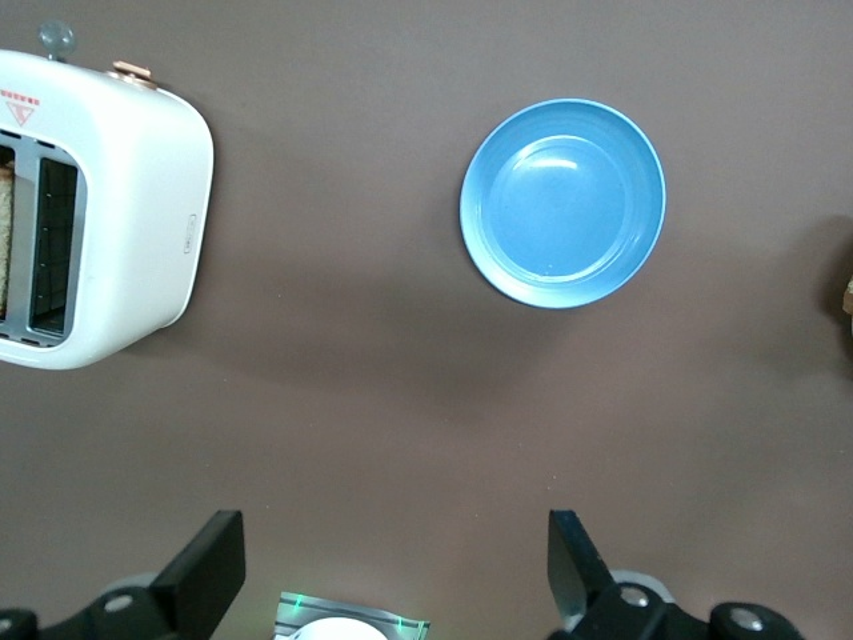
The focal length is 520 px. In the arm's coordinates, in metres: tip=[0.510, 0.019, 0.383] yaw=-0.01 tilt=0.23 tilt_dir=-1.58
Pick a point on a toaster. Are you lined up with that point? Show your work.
Toaster: at (107, 199)
Spot straight below the gripper: (420, 268)
Offset right in the image ~ -0.215 m
Offset up in the image ~ 0.087 m
Image right, in the arm's axes = (cos(yaw), sin(yaw)) = (cos(-0.01), sin(-0.01)) = (1.000, -0.010)
Image up, in the arm's axes = (-sin(yaw), cos(yaw)) = (0.010, 1.000)
Move = offset right * image right + offset up * image up = -0.215 * (1.000, -0.010) + 0.087 * (0.010, 1.000) = (-0.214, 0.089) m
Target = tip + move = (0.510, 0.019) + (-0.214, 0.089) = (0.296, 0.108) m
Distance to move = sqrt((-0.214)**2 + 0.089**2) = 0.232 m
Lined up (within 0.02 m)? 0.232 >= 0.02, so no
